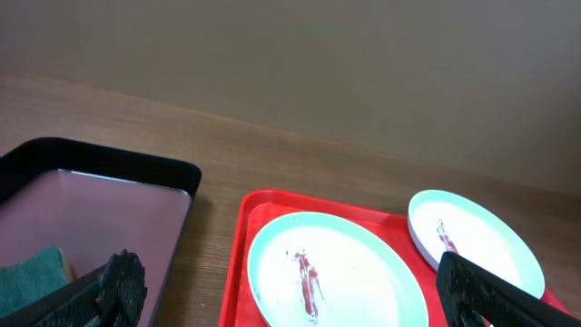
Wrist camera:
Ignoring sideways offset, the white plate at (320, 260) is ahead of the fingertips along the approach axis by 17.9 centimeters.
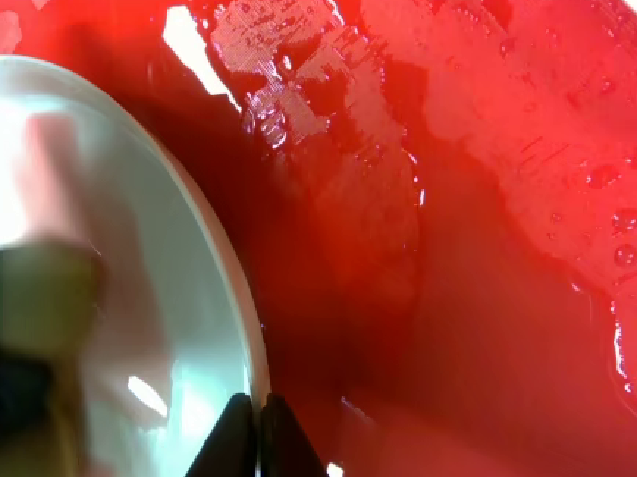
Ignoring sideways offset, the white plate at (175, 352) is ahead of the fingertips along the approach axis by 2.9 centimeters.
